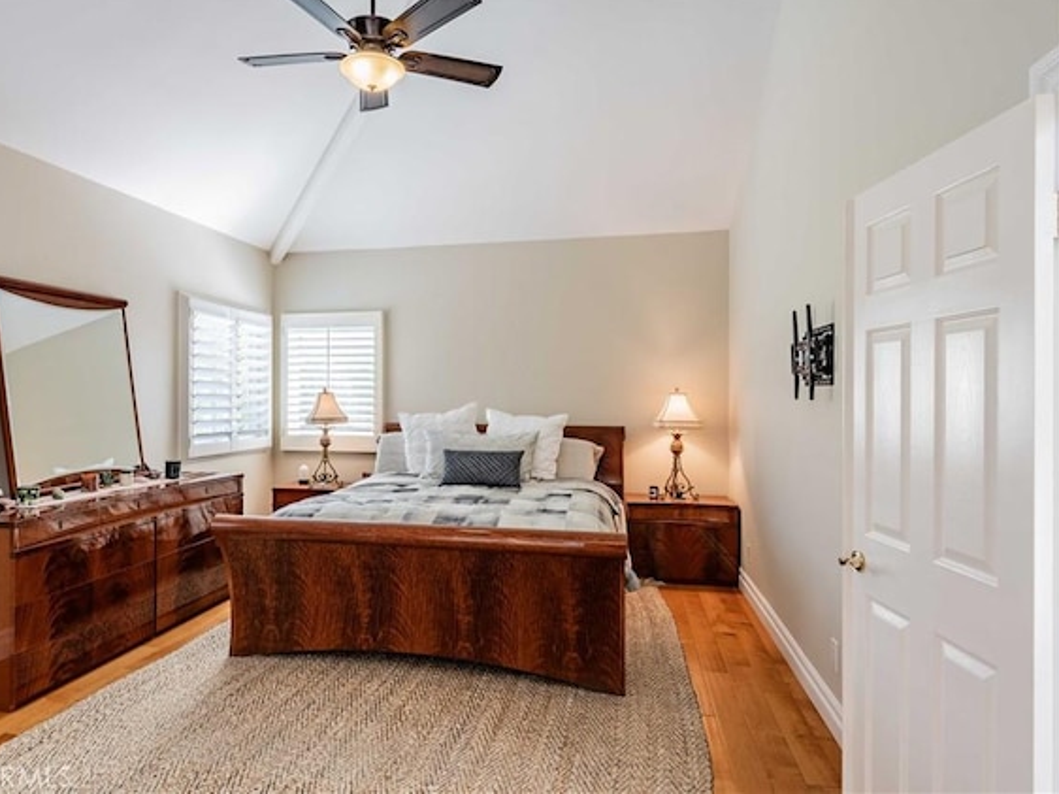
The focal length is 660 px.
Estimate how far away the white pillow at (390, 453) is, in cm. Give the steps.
Endpoints: (390, 432), (390, 474)
True size ~ 32.8 cm
Size in pixels = 474 - 432 = 42 px
Depth = focal length * true size / size in pixels = 660 * 32.8 / 42 = 515.4 cm
